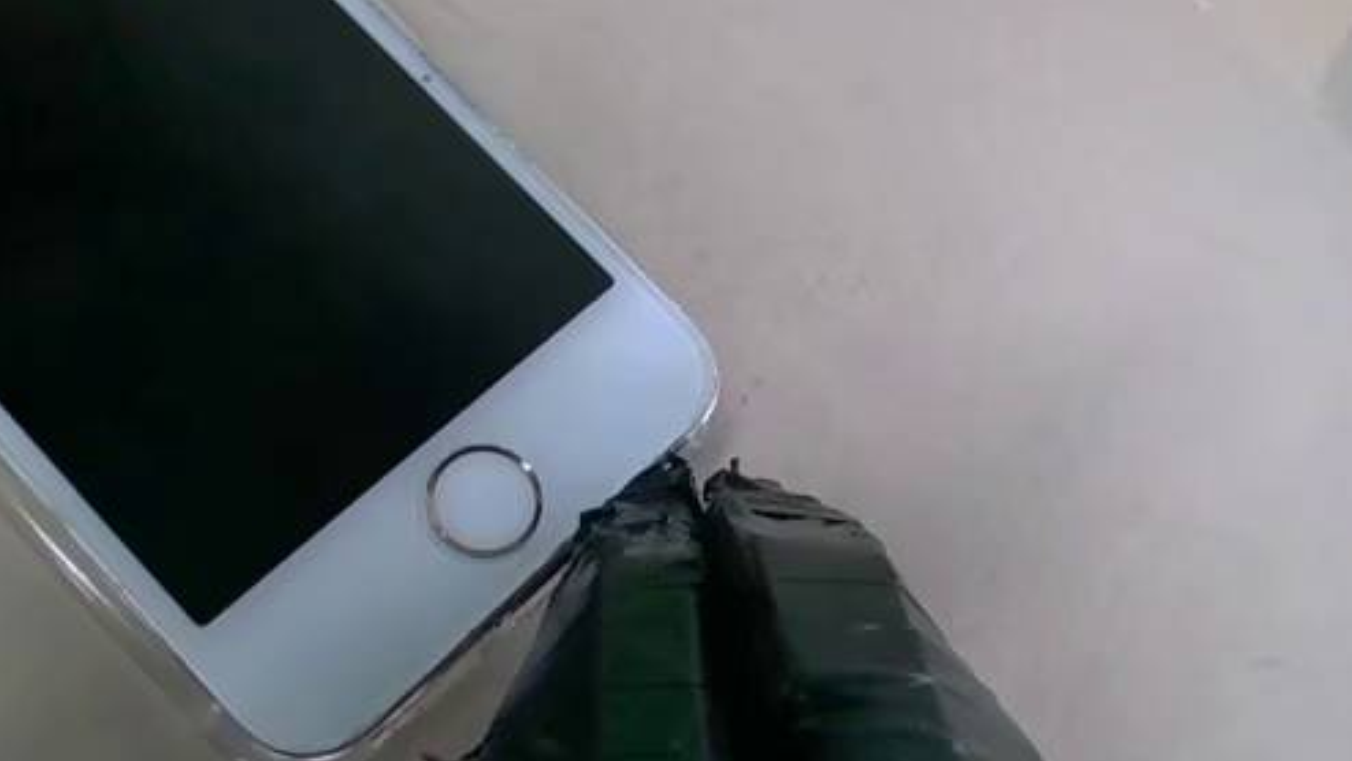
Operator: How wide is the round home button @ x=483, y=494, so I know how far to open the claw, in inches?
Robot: 0.4 in
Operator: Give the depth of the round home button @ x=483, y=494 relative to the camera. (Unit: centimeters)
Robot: 9.8 cm
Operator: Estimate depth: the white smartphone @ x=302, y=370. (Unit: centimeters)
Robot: 9.8 cm
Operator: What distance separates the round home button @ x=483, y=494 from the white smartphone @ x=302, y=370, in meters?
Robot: 0.020 m
